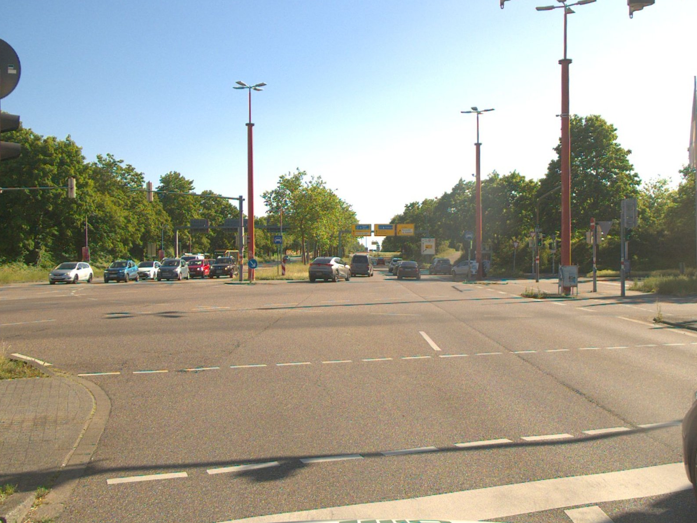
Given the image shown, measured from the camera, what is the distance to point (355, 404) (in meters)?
7.83

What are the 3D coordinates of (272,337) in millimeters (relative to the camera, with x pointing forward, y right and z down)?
(14143, -1505, 1433)

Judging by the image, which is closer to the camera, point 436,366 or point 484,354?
point 436,366

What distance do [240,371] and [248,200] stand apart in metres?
38.6

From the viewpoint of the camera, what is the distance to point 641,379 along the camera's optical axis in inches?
370

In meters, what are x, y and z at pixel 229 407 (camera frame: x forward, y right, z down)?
(7.61, -1.27, 1.49)

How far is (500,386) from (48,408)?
521 cm

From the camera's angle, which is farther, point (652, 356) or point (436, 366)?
point (652, 356)

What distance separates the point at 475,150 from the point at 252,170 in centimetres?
1799

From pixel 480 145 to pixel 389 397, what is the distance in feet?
160

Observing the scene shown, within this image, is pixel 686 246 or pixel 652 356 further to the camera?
pixel 686 246

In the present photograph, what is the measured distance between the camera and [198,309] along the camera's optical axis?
69.5ft

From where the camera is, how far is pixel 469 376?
9616 mm

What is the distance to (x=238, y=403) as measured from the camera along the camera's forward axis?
7.77 meters

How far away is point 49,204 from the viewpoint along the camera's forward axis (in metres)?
62.2

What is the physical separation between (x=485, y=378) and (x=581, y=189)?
57.2 m

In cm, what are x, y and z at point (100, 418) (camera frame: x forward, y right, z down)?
(695, -242, 146)

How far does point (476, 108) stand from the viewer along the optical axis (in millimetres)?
53867

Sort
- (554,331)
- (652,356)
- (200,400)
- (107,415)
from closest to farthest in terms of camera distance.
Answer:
1. (107,415)
2. (200,400)
3. (652,356)
4. (554,331)

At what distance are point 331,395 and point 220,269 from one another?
155 feet

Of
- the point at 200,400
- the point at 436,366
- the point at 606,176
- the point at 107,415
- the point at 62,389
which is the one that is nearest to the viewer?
the point at 107,415

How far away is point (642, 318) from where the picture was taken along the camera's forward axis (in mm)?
18680

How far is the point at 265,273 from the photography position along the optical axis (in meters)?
50.4
